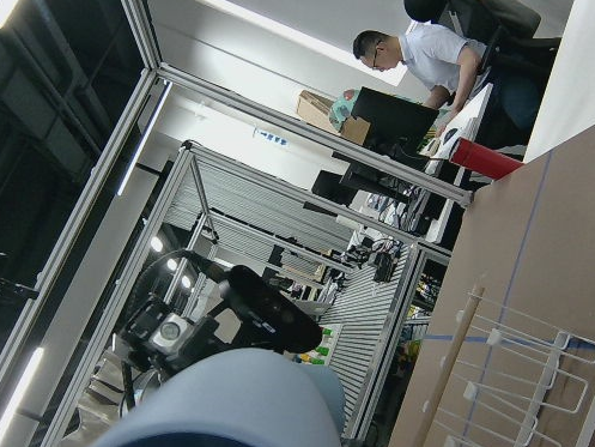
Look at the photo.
### What is the true 3D distance from the surface at (x=222, y=339) to the surface at (x=305, y=130) in cm?
Approximately 113 cm.

### What is the true 3D distance from the surface at (x=580, y=97) to the surface at (x=564, y=119) in cm?
Approximately 6 cm.

### What is the true 3D distance from the surface at (x=552, y=418) to the surface at (x=286, y=387) in cm?
Approximately 73 cm.

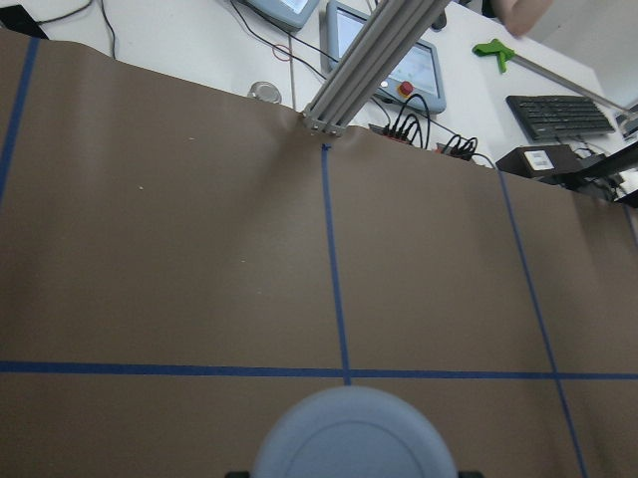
### What is the true 3D distance from the surface at (x=547, y=216) to the surface at (x=119, y=296) in cm?
Approximately 81 cm.

### What is the true 3D distance from the surface at (x=592, y=248) to the surface at (x=281, y=53) in cm?
Approximately 75 cm.

### What is the true 3D distance from the surface at (x=458, y=80) to the surface at (x=24, y=112) in cm?
Approximately 97 cm.

